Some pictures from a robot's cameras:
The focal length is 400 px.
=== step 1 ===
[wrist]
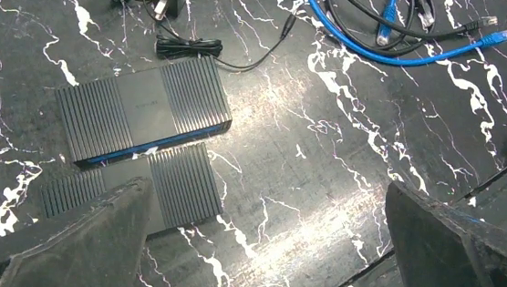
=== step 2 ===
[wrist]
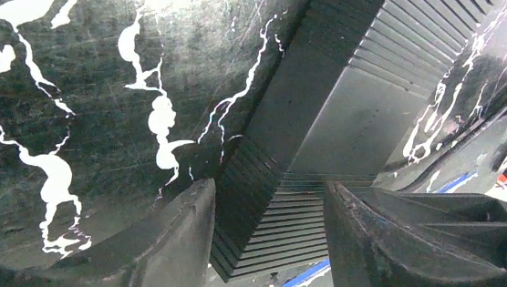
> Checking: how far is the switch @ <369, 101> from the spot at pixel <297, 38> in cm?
3.3cm
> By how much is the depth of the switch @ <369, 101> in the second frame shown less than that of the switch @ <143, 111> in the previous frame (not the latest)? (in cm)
21.2cm
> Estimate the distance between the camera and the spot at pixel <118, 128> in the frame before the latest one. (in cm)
34.2cm
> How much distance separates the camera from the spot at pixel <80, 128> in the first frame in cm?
33.6cm
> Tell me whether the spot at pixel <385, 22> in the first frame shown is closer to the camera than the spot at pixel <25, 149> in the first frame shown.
no
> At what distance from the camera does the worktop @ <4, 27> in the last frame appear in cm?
8.4cm
